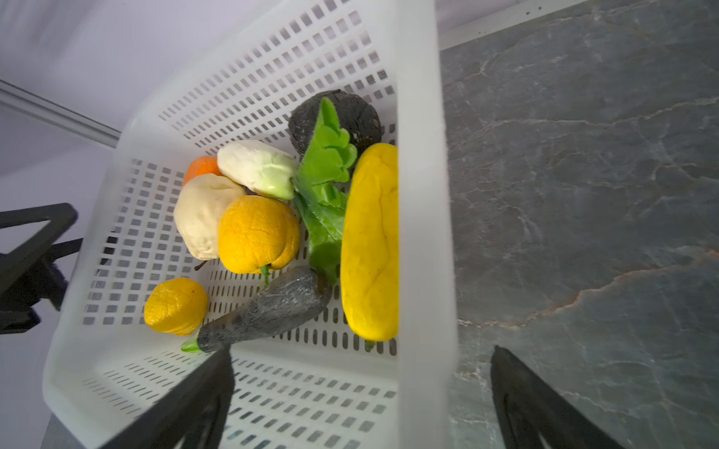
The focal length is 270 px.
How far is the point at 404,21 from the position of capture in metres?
0.109

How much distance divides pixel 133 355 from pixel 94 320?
48 mm

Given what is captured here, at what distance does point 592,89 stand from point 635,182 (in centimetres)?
5.8

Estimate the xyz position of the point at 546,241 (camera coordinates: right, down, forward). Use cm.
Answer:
(10.6, 0.9, 15.1)

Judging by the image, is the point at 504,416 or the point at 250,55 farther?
the point at 250,55

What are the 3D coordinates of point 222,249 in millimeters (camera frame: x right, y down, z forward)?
(-108, 18, 212)

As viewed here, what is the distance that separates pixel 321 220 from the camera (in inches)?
7.65

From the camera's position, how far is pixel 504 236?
163 mm

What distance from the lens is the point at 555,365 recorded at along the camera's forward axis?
13.8cm

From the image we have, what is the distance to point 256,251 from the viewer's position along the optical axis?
0.203m

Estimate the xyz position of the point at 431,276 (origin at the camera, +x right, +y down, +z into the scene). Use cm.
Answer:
(2.2, 1.5, 8.2)

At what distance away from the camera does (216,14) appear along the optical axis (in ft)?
0.877

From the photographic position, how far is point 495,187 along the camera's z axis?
0.562 ft

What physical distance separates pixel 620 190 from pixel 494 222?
6.2 centimetres

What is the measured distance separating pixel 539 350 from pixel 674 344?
5.1cm

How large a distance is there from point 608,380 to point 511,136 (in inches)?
5.22

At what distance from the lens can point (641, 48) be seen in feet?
0.482

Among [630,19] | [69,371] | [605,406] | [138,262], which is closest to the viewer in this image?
[605,406]

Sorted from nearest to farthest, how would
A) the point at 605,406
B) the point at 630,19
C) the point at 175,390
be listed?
the point at 175,390 < the point at 605,406 < the point at 630,19

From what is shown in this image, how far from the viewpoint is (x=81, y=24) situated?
1.019 feet

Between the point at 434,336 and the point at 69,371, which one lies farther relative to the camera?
the point at 69,371

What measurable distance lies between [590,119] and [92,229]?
0.423 metres

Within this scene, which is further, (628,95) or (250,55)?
(250,55)
